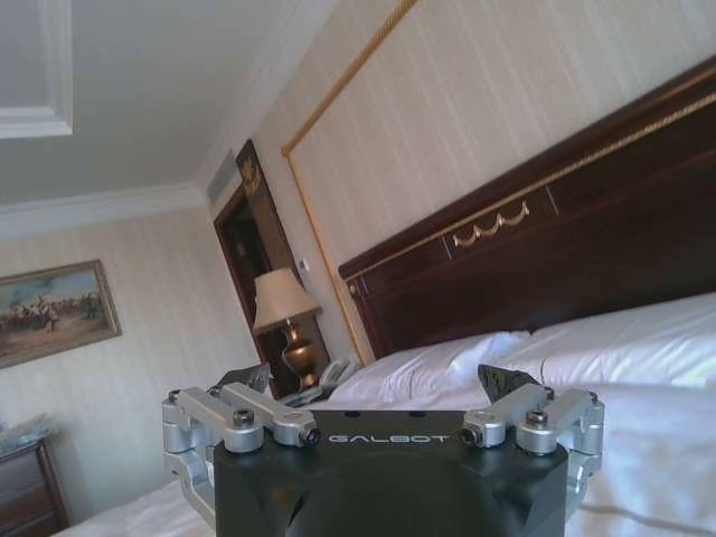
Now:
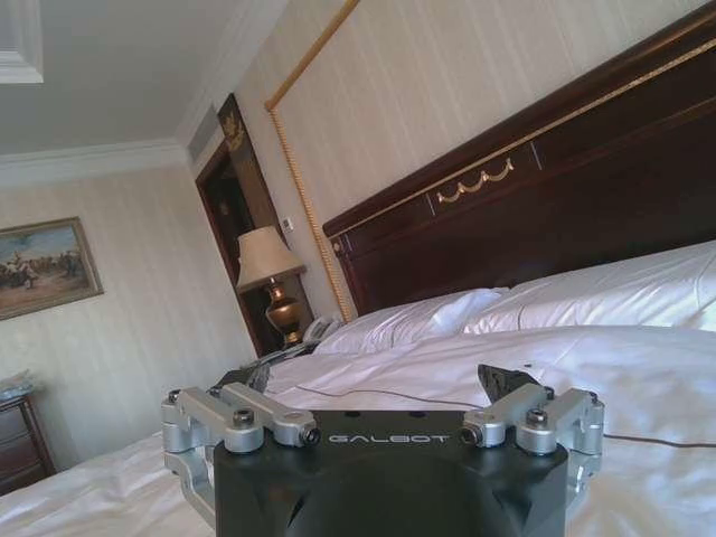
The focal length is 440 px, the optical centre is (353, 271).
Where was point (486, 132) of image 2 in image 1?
[500, 177]
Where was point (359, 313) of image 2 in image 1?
[376, 357]
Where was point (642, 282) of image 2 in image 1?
[670, 333]
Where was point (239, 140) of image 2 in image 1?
[256, 184]
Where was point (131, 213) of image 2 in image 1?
[151, 255]
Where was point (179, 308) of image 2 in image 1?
[196, 348]
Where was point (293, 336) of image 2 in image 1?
[309, 378]
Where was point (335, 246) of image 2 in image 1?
[351, 288]
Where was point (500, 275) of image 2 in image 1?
[519, 319]
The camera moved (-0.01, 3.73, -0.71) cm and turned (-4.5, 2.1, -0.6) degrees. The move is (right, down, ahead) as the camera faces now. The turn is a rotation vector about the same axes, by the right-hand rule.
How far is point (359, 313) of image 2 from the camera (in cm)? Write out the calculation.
Same point in image 1: (376, 357)
Lens distortion: small
With the camera's turn undone = (376, 357) rotated by (4.5, -2.1, 0.6) degrees = (359, 322)
Disparity in y = 322 - 313 = 9 px, too small to triangulate
Depth by eye ≈ 233.3 cm
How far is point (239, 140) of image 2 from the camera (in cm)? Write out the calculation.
Same point in image 1: (256, 184)
Lens distortion: small
With the camera's turn undone = (256, 184) rotated by (4.5, -2.1, 0.6) degrees = (238, 145)
Disparity in y = 145 - 140 = 5 px, too small to triangulate
Depth by eye ≈ 293.4 cm
